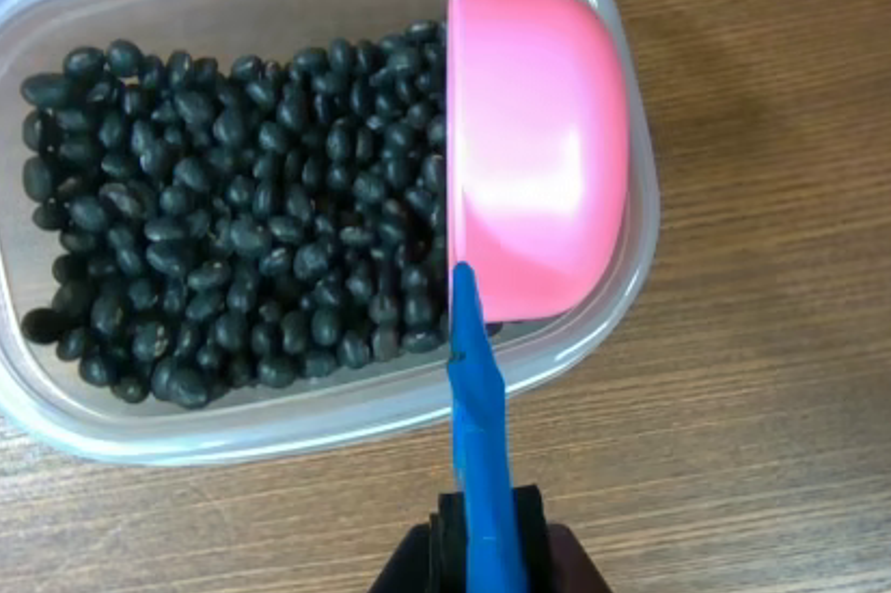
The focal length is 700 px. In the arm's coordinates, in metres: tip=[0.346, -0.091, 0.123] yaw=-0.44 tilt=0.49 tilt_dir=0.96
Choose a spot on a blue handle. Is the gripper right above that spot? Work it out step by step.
Blue handle: at (497, 583)
Going straight down, the gripper lands at: (491, 559)
Offset right in the image ≈ -0.002 m
Offset up in the image ≈ 0.005 m, ignoring height (the point only appears below the landing spot because of the viewpoint)
Image right, in the arm's axes = (cos(yaw), sin(yaw)) = (cos(-0.44), sin(-0.44)) = (0.905, -0.426)
Image up, in the arm's axes = (-sin(yaw), cos(yaw)) = (0.426, 0.905)
Move = offset right × image right + offset up × image up = -0.002 × (0.905, -0.426) + 0.005 × (0.426, 0.905) = (0.000, 0.005) m
Target = tip + move = (0.346, -0.091) + (0.000, 0.005) = (0.346, -0.086) m
Length of the move = √(0.000² + 0.005²) = 0.005 m
Lined up (within 0.02 m)? 0.005 < 0.02, so yes
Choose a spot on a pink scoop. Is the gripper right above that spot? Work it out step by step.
Pink scoop: at (536, 76)
Going straight down, the gripper lands at: (491, 559)
Offset right in the image ≈ 0.010 m
Offset up in the image ≈ 0.081 m
Image right, in the arm's axes = (cos(yaw), sin(yaw)) = (cos(-0.44), sin(-0.44)) = (0.905, -0.426)
Image up, in the arm's axes = (-sin(yaw), cos(yaw)) = (0.426, 0.905)
Move = offset right × image right + offset up × image up = 0.010 × (0.905, -0.426) + 0.081 × (0.426, 0.905) = (0.044, 0.069) m
Target = tip + move = (0.346, -0.091) + (0.044, 0.069) = (0.390, -0.022) m
Length of the move = √(0.044² + 0.069²) = 0.082 m
Lined up (within 0.02 m)? 0.082 ≥ 0.02, so no
